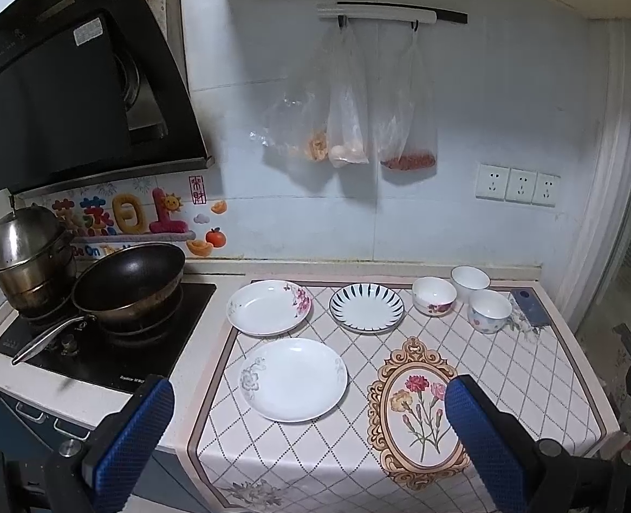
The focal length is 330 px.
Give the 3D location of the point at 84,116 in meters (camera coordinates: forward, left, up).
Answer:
(0.549, 0.501, 0.318)

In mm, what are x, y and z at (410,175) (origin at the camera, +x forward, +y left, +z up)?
(831, -249, 213)

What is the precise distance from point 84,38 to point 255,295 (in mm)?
780

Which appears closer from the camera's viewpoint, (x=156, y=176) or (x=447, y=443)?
(x=447, y=443)

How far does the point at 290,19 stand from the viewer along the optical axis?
0.641 meters

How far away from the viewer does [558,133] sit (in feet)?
2.312

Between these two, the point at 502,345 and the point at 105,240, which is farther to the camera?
the point at 105,240

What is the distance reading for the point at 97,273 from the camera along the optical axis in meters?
0.794

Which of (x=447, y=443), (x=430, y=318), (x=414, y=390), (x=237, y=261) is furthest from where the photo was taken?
(x=237, y=261)

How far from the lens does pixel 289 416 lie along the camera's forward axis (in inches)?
22.64

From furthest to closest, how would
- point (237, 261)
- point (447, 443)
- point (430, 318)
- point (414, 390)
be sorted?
point (237, 261) > point (430, 318) > point (414, 390) > point (447, 443)

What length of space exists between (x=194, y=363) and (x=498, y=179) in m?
0.917

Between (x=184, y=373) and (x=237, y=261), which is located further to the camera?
(x=237, y=261)

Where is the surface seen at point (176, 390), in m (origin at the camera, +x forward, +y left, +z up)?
(0.626, 0.298, -0.285)

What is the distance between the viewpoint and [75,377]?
0.624m

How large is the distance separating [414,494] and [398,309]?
454 mm

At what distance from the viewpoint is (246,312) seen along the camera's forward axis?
2.800ft

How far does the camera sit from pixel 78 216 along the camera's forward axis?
957 millimetres

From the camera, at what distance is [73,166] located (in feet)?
2.085

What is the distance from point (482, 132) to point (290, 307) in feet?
2.269

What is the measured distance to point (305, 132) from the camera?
723 millimetres

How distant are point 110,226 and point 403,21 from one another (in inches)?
41.94

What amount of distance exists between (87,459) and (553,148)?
3.488 ft
